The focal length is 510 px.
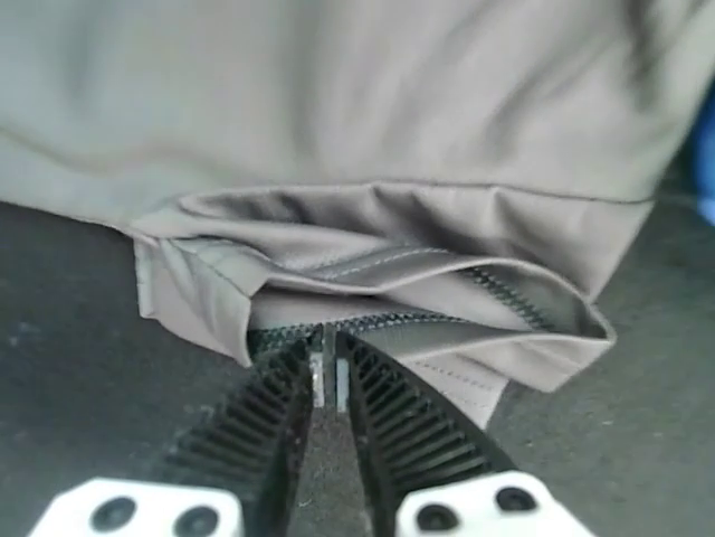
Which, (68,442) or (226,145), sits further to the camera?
(68,442)

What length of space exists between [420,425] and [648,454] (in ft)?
0.463

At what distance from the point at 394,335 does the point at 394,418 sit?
0.050 m

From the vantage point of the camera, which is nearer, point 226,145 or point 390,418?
point 390,418

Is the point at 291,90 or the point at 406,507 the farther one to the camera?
the point at 291,90

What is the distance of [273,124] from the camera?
0.478 feet

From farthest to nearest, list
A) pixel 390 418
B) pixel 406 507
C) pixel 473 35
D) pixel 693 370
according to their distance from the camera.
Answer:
1. pixel 693 370
2. pixel 473 35
3. pixel 390 418
4. pixel 406 507

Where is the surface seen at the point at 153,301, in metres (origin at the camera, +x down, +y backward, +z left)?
(0.013, -0.168, 0.066)

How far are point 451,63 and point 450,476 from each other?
10.3 cm

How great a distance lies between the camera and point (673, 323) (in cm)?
16.9

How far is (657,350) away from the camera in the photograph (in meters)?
0.172

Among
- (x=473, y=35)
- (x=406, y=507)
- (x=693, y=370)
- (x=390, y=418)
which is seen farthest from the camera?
(x=693, y=370)

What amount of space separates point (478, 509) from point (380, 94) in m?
0.105

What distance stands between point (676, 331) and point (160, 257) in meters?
0.169

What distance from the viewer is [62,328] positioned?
7.00 inches

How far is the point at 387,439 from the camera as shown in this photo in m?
0.093

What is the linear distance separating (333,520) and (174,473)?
144 mm

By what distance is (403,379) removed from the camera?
108 mm

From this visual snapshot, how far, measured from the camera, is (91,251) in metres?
0.167

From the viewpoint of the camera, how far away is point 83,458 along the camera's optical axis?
20.0 cm

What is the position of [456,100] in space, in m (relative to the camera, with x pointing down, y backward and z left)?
(-0.044, -0.139, -0.028)

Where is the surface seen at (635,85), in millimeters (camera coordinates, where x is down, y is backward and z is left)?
(-46, -135, -75)

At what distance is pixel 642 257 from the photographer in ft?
0.526
